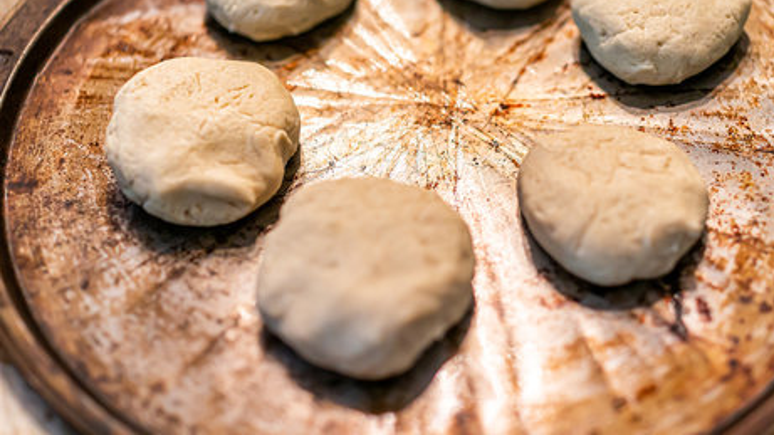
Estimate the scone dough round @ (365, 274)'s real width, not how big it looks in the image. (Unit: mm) I'd put it at 78 millimeters.
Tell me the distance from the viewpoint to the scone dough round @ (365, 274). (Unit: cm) It's 35.8 centimeters away.
